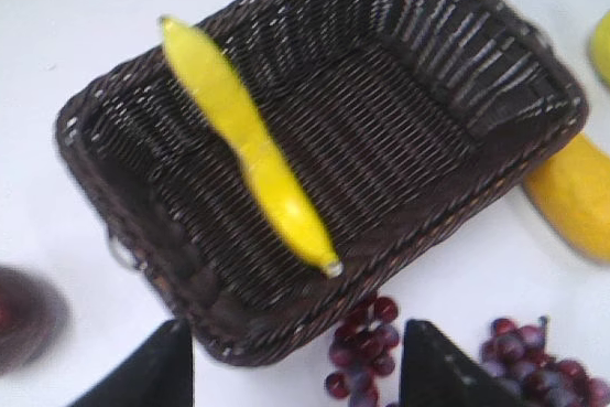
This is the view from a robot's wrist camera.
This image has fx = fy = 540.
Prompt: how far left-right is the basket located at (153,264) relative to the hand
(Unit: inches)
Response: Close to 3.0 in left.

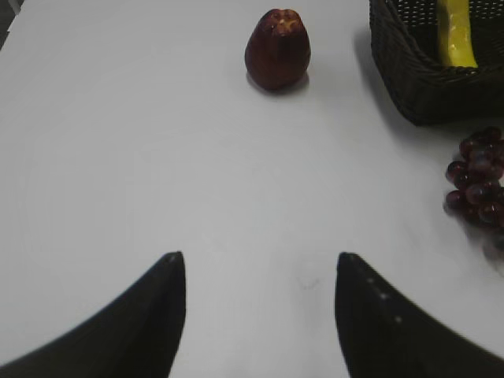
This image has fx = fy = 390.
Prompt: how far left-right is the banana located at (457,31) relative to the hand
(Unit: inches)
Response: Close to 8.4 in right.

